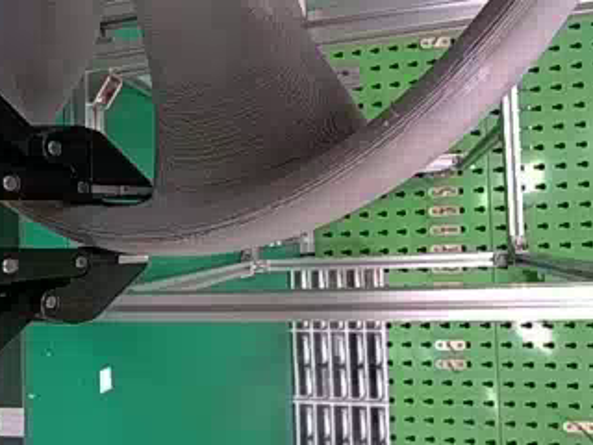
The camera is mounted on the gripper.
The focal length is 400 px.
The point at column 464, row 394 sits 101.5 centimetres from the camera.
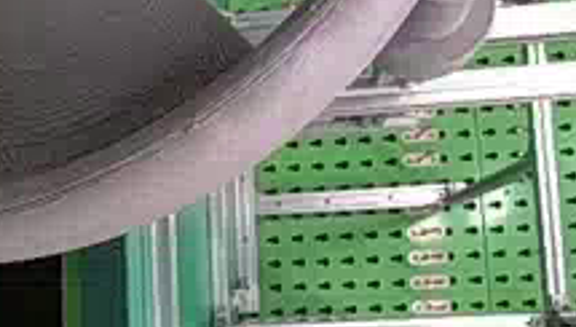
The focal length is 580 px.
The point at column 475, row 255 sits 120.9 centimetres from the camera.
